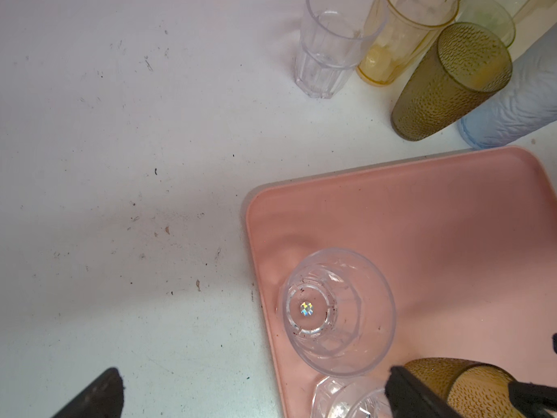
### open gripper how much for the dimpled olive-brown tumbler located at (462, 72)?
Around 7.0 centimeters

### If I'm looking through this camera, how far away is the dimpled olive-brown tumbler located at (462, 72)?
Around 27.6 centimeters

